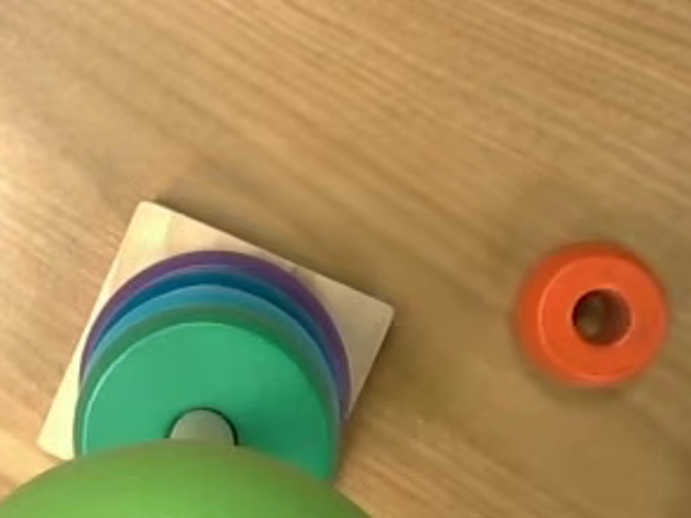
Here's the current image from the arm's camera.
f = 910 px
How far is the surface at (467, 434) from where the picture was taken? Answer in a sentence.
The distance between the lens and the surface at (467, 434) is 30.4 cm.
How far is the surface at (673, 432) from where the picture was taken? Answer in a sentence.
The distance between the lens and the surface at (673, 432) is 31.2 cm.
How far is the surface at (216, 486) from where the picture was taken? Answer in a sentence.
The distance between the lens and the surface at (216, 486) is 7.9 cm.
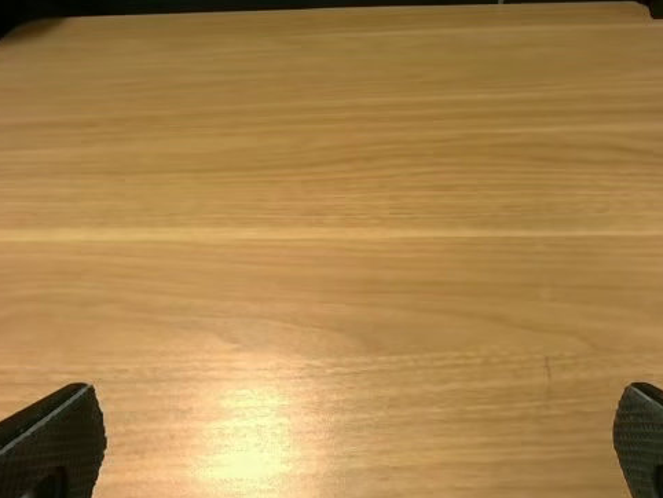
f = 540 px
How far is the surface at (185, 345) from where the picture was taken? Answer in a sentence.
The distance between the lens and the surface at (185, 345) is 26.6 cm.
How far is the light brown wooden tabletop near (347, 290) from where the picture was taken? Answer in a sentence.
The distance between the lens and the light brown wooden tabletop near (347, 290) is 28.2 cm.
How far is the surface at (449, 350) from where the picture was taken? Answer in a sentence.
The distance between the lens and the surface at (449, 350) is 25.1 cm.
